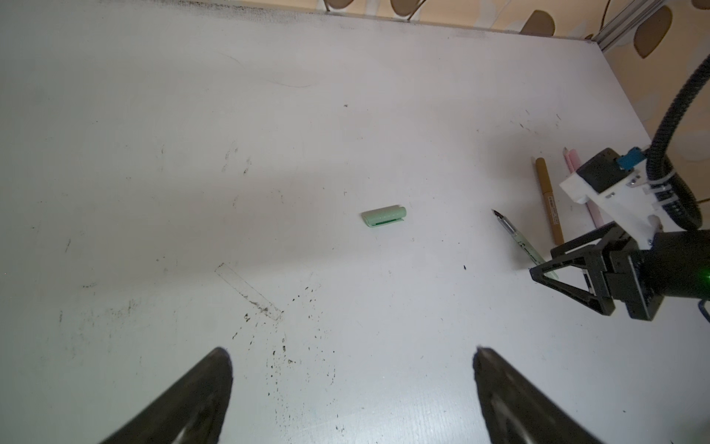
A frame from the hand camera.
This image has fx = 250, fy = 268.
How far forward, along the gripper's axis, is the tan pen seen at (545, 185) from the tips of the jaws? 31.6 cm
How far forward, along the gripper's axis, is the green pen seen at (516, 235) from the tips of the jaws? 25.1 cm
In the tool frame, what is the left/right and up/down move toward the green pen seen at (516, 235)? 24.1 cm right and 9.1 cm down
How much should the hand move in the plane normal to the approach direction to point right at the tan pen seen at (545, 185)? 31.4 cm right and 4.4 cm down
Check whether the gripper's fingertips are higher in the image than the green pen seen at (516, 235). no
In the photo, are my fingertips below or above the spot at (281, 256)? below
